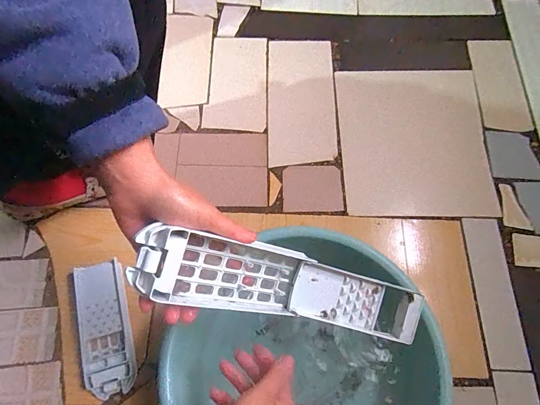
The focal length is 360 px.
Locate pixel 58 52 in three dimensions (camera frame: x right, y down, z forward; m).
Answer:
(-0.144, -0.102, 0.240)

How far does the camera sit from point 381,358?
0.50m

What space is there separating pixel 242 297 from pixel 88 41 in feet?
0.84

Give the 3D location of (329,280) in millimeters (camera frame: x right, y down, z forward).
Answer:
(67, 88, 402)

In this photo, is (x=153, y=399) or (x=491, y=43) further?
(x=491, y=43)

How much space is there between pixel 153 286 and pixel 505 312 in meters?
0.53

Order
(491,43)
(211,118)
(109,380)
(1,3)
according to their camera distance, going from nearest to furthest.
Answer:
1. (1,3)
2. (109,380)
3. (211,118)
4. (491,43)

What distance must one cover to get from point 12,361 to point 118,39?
494 mm

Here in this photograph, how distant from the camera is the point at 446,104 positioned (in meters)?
0.70

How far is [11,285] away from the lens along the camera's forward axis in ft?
1.78

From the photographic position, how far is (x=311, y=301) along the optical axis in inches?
15.66

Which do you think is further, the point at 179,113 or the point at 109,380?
the point at 179,113

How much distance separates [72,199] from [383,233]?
19.94 inches

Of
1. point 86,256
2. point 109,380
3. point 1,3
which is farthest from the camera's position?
point 86,256

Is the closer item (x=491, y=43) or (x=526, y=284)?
(x=526, y=284)

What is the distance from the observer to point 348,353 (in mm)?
509

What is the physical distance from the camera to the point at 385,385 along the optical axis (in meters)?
0.49

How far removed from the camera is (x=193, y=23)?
79.2 centimetres

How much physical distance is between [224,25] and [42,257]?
590 millimetres

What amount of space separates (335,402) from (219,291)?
276 mm

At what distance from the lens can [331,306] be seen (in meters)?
0.40

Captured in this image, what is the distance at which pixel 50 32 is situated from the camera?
23.7 centimetres

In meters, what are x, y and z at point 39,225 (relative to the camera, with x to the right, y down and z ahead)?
(-0.382, 0.037, 0.582)
